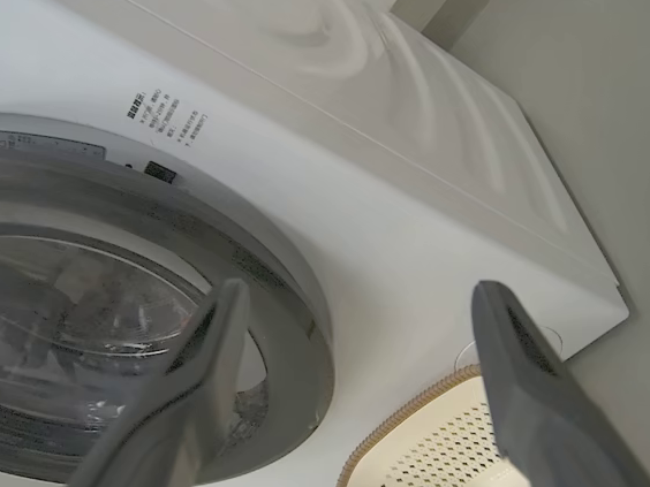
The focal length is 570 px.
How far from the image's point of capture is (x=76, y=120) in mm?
387

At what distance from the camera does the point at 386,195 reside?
0.434 m

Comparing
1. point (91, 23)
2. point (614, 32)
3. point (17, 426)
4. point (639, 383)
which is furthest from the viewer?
point (614, 32)

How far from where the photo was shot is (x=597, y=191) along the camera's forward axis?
68.3 centimetres

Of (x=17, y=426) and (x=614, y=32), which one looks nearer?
(x=17, y=426)

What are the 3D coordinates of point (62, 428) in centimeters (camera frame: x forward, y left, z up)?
(63.6, 29.5, -20.9)

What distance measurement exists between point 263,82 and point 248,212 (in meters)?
0.097

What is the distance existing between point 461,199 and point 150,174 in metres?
0.257

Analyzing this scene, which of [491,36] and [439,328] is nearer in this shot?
[439,328]

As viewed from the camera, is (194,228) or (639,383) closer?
(194,228)

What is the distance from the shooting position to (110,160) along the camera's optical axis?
40.1cm

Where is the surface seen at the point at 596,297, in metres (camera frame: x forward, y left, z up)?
(0.527, -0.256, -0.052)

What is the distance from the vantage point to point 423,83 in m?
0.654

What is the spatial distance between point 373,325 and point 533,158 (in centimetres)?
34.1

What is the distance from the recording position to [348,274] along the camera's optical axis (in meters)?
0.489

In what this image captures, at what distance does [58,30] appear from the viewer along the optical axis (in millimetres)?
346

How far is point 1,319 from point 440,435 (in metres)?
0.472

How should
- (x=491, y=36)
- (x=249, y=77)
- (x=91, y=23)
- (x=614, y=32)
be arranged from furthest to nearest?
(x=491, y=36)
(x=614, y=32)
(x=249, y=77)
(x=91, y=23)

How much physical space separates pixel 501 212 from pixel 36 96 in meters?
0.389

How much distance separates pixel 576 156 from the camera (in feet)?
2.430

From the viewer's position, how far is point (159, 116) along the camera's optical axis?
1.265 ft

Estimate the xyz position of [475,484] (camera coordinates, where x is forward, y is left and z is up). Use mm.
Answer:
(652, -175, -283)

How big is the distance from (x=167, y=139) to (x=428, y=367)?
35.0 cm
